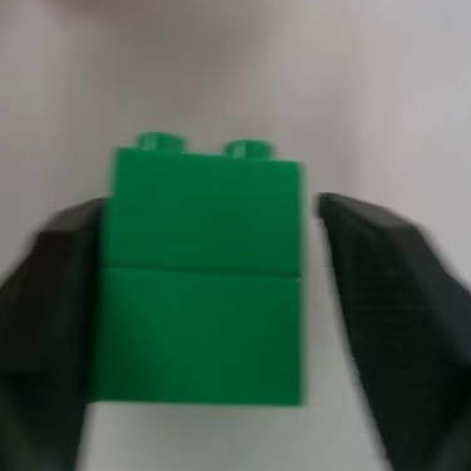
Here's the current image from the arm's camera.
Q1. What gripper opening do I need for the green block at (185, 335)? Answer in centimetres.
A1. 2.0 centimeters

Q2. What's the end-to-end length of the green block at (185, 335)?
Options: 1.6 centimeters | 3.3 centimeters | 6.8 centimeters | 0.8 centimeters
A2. 3.3 centimeters

